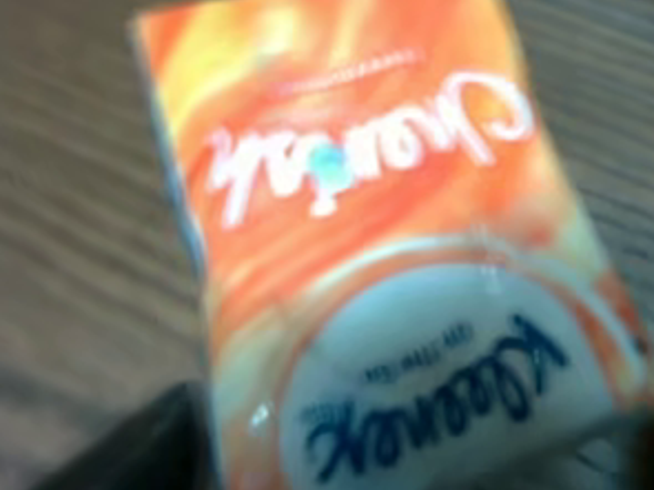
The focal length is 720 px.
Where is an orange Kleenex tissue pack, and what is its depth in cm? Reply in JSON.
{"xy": [426, 338], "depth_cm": 8.1}
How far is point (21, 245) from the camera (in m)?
0.123
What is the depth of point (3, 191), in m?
0.127
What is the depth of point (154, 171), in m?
0.126
